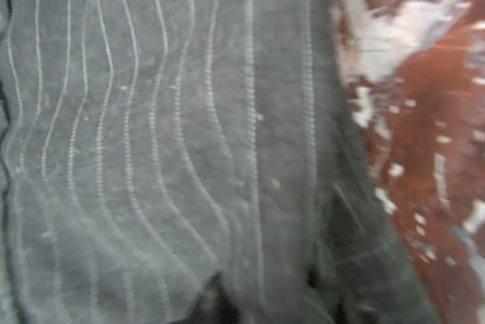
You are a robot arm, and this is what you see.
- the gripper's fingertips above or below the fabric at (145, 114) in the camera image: Below.
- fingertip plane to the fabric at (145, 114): 3.2cm.
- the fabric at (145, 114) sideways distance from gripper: Left by 4.5cm.
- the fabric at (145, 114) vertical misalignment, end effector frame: Up by 4.6cm.
